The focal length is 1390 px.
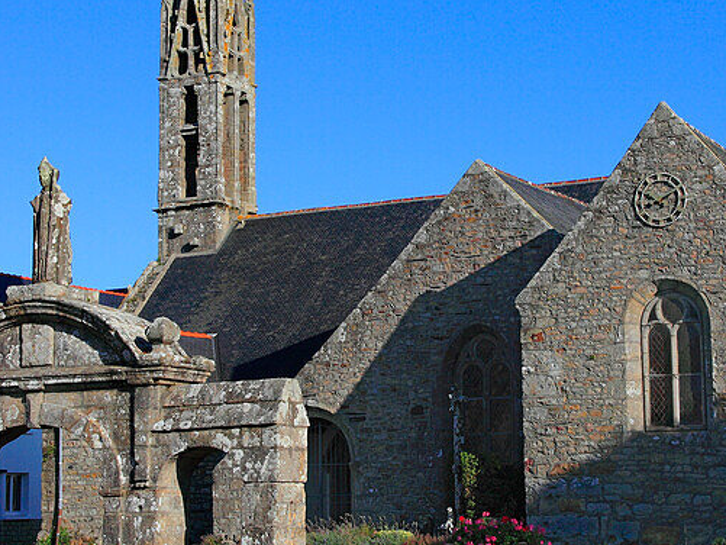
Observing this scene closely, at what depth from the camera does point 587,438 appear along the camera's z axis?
79.8 ft

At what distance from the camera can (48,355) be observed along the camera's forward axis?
1514 centimetres

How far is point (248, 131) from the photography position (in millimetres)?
41330

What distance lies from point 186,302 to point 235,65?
8.11m

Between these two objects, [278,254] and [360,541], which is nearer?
[360,541]

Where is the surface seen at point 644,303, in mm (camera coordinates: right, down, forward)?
(4940, 547, 24295)

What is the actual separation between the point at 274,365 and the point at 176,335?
58.6 ft

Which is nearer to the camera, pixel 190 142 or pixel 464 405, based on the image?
pixel 464 405

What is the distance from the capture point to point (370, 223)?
120 ft

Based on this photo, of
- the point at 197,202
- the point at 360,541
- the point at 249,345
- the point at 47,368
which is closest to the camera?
the point at 47,368

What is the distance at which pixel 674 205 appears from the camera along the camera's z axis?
24126 millimetres

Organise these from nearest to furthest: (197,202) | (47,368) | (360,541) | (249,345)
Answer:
(47,368) → (360,541) → (249,345) → (197,202)

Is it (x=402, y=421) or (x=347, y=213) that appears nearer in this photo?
(x=402, y=421)

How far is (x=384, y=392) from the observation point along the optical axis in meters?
28.5

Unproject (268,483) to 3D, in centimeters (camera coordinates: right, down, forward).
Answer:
(-94, 211, 1397)

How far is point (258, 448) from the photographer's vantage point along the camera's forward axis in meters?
14.0

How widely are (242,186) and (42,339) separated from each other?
25.8m

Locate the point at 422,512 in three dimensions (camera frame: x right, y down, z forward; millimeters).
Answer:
(1187, 4775, 27754)

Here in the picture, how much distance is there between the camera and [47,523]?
3299 centimetres

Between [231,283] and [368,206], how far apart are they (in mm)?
4194

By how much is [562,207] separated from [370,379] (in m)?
5.91

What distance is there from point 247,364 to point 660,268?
39.6 ft

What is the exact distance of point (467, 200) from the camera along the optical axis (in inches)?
1116
